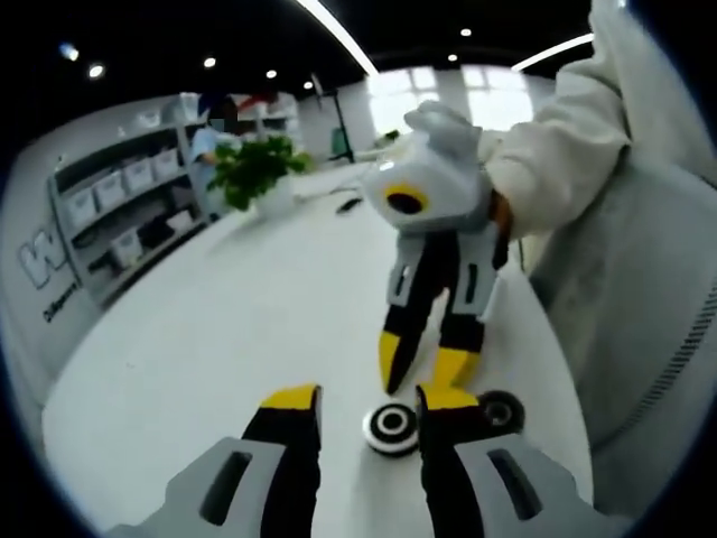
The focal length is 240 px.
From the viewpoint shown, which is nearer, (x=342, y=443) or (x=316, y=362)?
(x=342, y=443)

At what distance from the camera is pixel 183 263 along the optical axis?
62.3 cm

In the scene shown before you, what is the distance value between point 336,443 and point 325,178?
4.419 ft

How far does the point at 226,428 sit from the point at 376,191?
0.232 meters

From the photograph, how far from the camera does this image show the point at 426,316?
0.186 meters

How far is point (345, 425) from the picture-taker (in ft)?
0.504

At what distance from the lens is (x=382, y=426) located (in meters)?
0.130

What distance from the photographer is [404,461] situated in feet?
0.398

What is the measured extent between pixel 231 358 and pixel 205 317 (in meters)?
0.134

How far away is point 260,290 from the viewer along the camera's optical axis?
1.159 feet

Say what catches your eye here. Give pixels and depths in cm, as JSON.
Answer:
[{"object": "wheel", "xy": [392, 426], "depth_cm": 12.9}]

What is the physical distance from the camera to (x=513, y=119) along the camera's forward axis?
3.468 m

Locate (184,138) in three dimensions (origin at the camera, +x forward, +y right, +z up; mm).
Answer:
(1521, -1735, 1322)

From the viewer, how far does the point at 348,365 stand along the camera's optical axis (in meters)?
0.204

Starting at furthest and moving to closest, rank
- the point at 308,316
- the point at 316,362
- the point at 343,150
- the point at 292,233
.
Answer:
the point at 343,150 → the point at 292,233 → the point at 308,316 → the point at 316,362

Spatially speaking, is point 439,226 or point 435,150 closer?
point 435,150

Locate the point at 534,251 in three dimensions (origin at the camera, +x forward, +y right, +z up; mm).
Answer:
(246, 218, 30)

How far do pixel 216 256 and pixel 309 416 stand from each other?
2.097 feet
